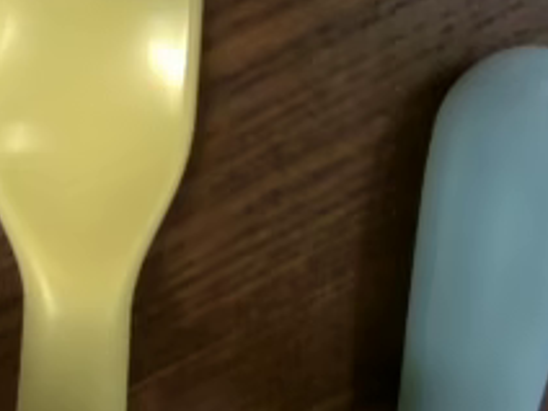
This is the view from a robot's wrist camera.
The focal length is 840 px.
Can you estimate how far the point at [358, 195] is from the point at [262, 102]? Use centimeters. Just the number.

1.7

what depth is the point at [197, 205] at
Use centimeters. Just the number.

10.4

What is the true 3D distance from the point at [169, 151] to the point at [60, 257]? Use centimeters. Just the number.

1.7

